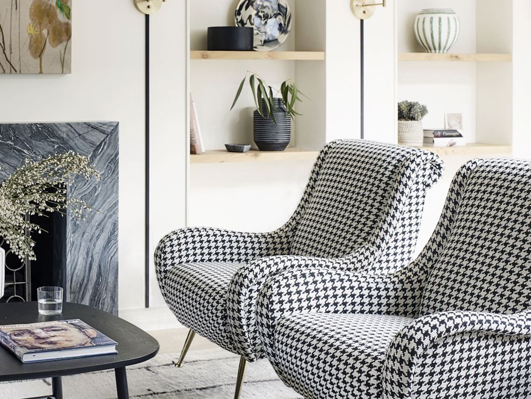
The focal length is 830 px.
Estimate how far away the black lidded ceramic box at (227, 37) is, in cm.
410.9
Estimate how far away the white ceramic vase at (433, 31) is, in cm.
454.3
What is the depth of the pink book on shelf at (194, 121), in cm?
407.0
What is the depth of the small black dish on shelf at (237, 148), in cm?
415.2
